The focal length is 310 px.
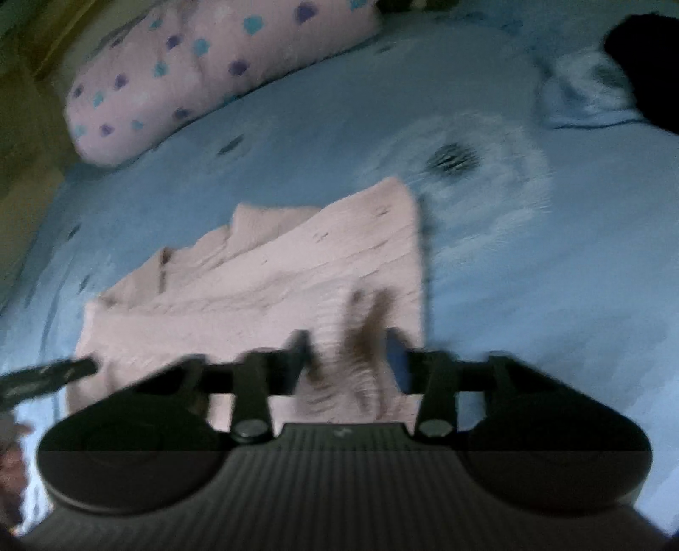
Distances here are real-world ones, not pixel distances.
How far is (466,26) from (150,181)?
73.9cm

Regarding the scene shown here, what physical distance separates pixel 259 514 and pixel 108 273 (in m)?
0.52

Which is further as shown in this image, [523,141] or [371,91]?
[371,91]

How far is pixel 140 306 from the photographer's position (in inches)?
10.89

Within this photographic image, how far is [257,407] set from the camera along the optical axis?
0.06 m

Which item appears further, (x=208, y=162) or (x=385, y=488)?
(x=208, y=162)

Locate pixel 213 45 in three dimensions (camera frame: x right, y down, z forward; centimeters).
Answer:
(-26.8, -43.7, 49.4)

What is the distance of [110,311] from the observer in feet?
0.93

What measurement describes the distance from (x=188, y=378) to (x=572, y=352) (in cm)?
18.7

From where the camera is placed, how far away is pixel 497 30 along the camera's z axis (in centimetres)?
43.1

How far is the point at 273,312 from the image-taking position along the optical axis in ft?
0.61

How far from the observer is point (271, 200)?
1.089ft

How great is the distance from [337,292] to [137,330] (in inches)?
8.60

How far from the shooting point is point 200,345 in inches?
7.79

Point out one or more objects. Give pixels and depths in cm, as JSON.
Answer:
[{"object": "crumpled blue pillowcase", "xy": [585, 93], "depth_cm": 22.6}, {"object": "garment", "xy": [276, 276], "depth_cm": 22.9}]

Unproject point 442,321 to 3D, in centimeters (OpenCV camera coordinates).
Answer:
(6.1, 3.8, 18.6)

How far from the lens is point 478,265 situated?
198 mm

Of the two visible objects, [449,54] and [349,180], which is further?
[449,54]
